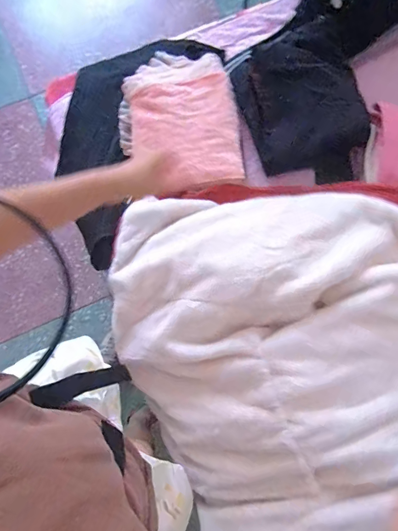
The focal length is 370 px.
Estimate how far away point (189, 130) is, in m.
0.841
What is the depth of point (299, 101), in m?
0.846
